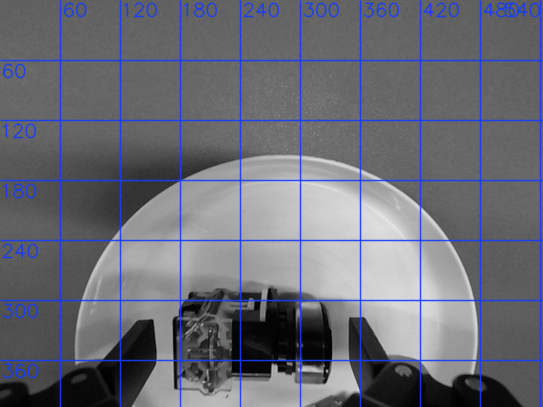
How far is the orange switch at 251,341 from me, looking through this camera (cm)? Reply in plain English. Close to 13.9 cm.
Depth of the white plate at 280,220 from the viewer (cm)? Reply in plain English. The depth is 15.5 cm.
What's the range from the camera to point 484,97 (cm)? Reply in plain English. That's 15.8 cm.
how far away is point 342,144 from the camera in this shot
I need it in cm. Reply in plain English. It's 15.7 cm away.
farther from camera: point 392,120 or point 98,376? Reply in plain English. Point 392,120 is deeper.
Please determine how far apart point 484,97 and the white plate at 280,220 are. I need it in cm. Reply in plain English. It comes to 11.6 cm.
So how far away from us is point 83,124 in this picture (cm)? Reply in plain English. It's about 14.7 cm away.
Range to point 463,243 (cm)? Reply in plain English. Depth: 16.8 cm.
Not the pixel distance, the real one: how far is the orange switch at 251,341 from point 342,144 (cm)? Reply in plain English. About 9.8 cm apart.
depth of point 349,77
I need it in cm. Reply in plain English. About 15.2 cm.
